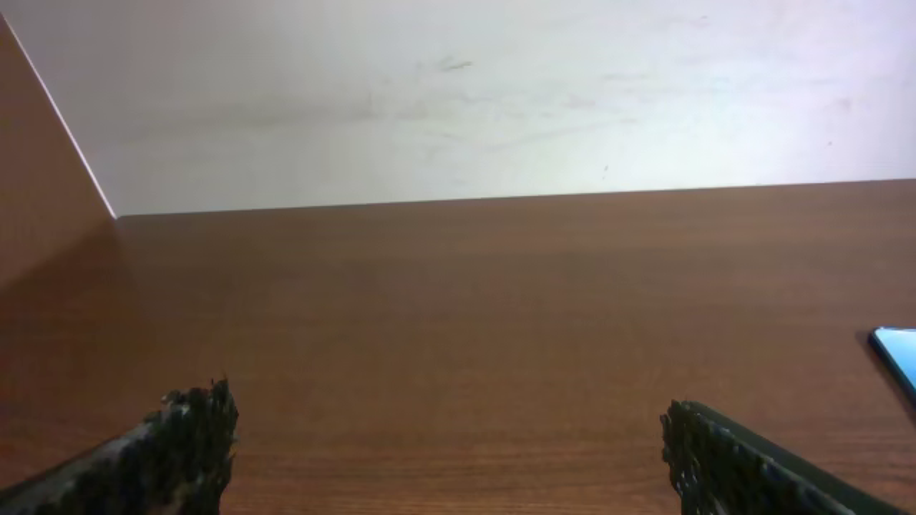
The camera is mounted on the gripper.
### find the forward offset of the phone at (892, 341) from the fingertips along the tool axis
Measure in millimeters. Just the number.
199

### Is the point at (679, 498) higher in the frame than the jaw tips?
no

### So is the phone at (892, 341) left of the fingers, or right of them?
right

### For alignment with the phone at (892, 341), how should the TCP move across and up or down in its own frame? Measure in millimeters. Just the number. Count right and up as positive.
309, -125

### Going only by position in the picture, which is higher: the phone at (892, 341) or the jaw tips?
the phone at (892, 341)

